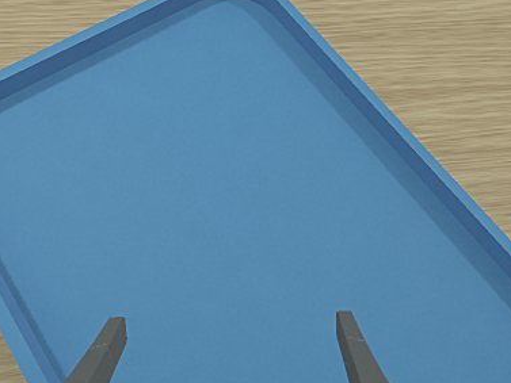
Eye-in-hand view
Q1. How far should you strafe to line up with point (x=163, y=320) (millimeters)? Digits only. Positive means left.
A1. 32

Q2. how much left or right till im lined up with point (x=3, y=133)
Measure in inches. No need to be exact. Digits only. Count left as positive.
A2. 5

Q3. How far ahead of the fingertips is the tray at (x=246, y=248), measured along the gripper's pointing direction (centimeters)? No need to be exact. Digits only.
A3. 7

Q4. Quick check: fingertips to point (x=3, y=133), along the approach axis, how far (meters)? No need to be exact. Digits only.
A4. 0.09

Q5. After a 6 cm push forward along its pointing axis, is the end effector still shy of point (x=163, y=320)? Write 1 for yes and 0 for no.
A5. 0

